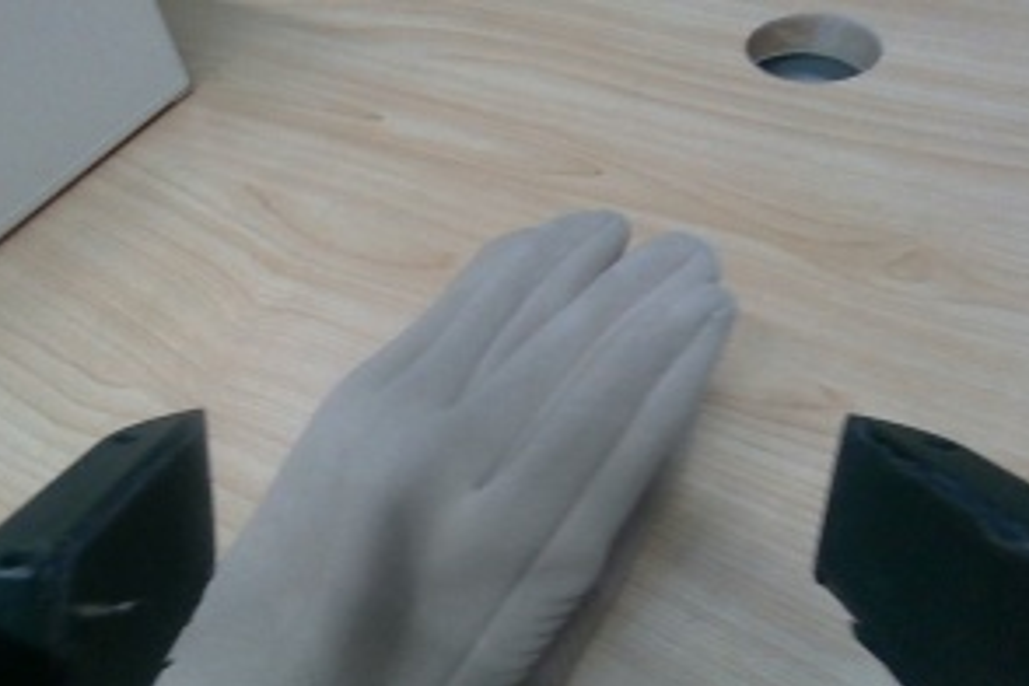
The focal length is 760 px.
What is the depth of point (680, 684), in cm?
17.1
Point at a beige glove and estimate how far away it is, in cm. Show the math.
Pixel: (411, 565)
Opposite edges: (287, 460), (555, 632)
Apparent span = sqrt((555 - 287)**2 + (632 - 460)**2) = 318 px
Actual span ~ 7.4 cm
Distance = focal length * actual span / apparent span = 760 * 7.4 / 318 = 17.7 cm
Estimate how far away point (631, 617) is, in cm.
18.1
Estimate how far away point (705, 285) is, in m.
0.187
